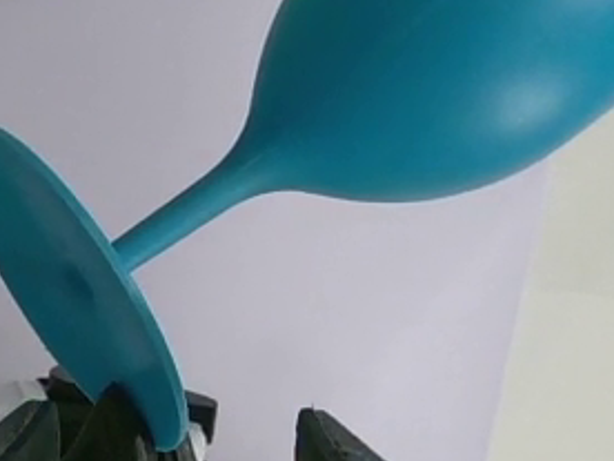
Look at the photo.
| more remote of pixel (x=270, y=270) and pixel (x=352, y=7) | pixel (x=270, y=270) |
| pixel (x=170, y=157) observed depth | 873 millimeters |
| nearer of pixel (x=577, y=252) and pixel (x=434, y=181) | pixel (x=434, y=181) |
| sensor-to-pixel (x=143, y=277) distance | 872 millimeters |
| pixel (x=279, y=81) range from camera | 197 millimeters |
